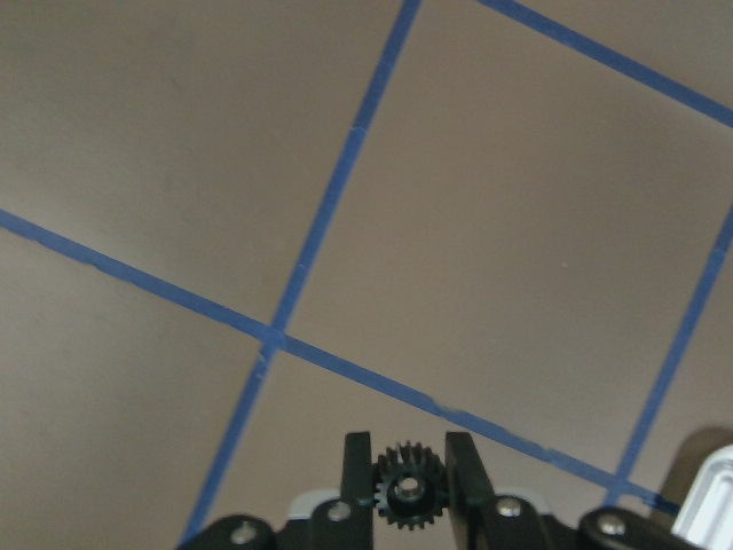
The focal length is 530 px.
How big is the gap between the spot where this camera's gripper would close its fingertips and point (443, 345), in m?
0.18

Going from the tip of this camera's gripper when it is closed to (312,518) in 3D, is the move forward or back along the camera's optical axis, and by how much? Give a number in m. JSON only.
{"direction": "back", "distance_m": 0.048}

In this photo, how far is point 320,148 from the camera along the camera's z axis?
1.068ft

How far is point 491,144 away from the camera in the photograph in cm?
32.8

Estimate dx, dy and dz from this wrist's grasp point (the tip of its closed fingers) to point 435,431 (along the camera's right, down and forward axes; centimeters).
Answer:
(3.1, 4.3, 18.1)

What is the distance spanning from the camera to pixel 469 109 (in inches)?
12.83

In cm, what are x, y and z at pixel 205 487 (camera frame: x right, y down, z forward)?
(-10.4, 13.6, 34.0)

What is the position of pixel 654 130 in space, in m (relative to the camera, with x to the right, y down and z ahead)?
(0.177, -0.090, 0.330)

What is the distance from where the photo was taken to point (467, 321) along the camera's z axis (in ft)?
1.10

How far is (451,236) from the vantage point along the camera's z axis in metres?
0.33

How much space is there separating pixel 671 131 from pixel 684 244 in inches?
2.81

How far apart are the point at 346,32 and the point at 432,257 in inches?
5.72

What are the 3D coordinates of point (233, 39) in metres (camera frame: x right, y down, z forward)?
(-0.081, -0.141, 0.319)

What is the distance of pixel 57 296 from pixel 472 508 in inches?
11.91

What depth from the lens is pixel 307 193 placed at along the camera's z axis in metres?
0.33

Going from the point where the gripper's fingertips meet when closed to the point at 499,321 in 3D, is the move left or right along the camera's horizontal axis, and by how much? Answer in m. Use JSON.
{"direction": "right", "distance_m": 0.071}

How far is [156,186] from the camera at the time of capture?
1.065ft

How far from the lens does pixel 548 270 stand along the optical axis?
33.5 centimetres

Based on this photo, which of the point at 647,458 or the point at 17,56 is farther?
the point at 647,458

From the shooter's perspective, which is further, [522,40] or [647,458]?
[647,458]

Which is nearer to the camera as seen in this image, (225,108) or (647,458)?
(225,108)

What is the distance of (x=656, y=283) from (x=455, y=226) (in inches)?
5.28

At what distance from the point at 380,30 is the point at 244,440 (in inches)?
10.53

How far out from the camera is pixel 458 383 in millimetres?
339

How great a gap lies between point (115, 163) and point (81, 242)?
0.173 feet
